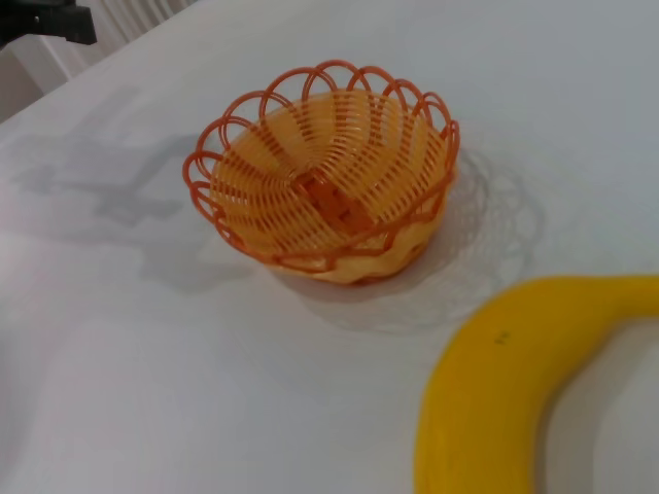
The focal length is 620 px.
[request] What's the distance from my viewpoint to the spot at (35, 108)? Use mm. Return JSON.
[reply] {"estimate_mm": 672}
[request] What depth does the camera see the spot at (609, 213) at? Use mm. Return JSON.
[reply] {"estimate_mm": 268}
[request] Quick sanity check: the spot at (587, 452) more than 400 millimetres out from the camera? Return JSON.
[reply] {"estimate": false}
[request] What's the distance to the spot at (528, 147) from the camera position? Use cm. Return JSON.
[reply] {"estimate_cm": 32.1}
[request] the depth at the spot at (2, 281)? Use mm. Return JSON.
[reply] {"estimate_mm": 423}
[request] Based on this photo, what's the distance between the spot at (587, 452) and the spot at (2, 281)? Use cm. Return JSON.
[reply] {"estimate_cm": 37.8}
